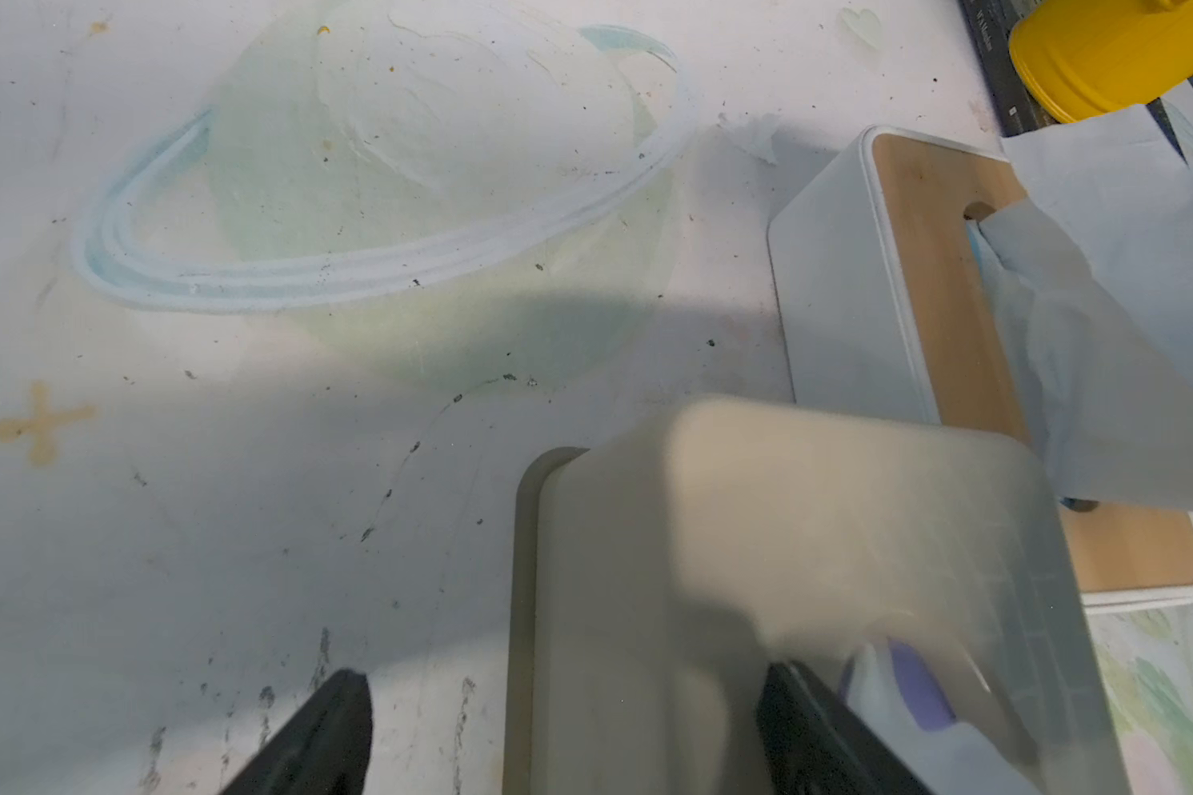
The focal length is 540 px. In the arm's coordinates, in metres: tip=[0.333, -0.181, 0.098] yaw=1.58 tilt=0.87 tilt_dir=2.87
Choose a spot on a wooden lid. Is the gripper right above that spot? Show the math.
Wooden lid: at (922, 287)
Going straight down, the gripper lands at: (481, 634)
Gap right in the image ~ 0.143 m
Gap up in the image ~ 0.108 m
Image right, in the arm's axes = (cos(yaw), sin(yaw)) = (cos(1.58), sin(1.58)) = (-0.009, 1.000)
Image up, in the arm's axes = (-sin(yaw), cos(yaw)) = (-1.000, -0.009)
Move = gap right * image right + gap up * image up = 0.143 * (-0.009, 1.000) + 0.108 * (-1.000, -0.009) = (-0.109, 0.142) m
New position = tip + move = (0.333, -0.181) + (-0.109, 0.142) = (0.224, -0.039) m
Distance to move = sqrt((-0.109)**2 + 0.142**2) = 0.179 m
Lined up (within 0.02 m)? 0.179 >= 0.02, so no
